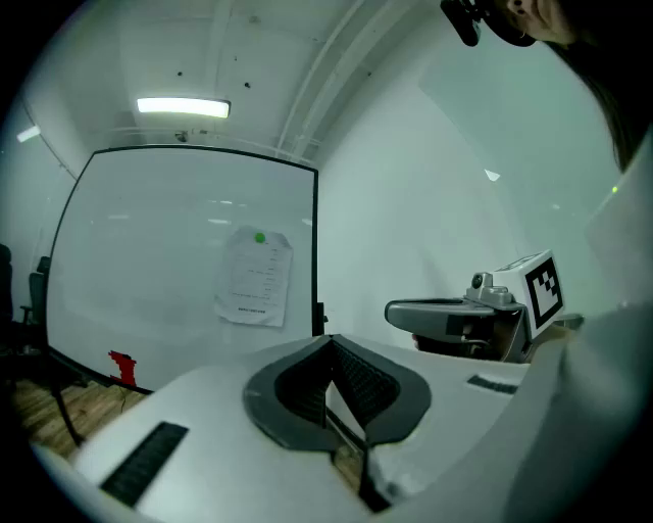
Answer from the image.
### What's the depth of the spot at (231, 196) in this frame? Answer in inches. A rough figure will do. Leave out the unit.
19

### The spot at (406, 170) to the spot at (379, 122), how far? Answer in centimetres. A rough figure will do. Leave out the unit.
68

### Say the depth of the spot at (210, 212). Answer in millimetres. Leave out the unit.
430

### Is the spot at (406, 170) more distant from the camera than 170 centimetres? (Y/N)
N

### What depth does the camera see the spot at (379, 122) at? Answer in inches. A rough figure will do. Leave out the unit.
41

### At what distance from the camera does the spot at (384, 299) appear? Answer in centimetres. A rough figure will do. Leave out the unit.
86

